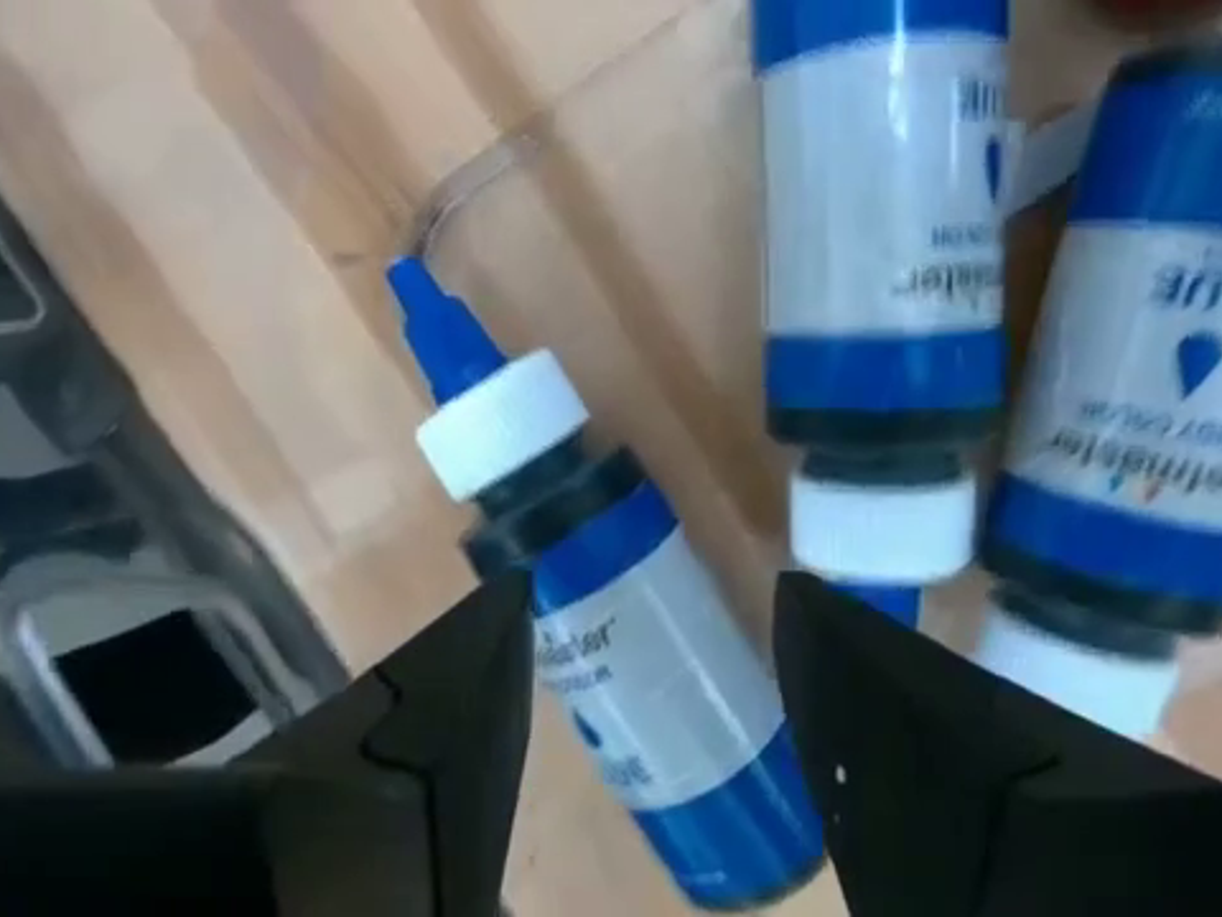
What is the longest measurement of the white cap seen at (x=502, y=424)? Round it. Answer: ~1 in
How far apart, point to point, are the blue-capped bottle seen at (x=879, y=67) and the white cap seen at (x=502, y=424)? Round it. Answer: ~3 in
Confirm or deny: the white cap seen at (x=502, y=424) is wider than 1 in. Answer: no
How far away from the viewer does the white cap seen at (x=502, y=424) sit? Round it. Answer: ~5 in
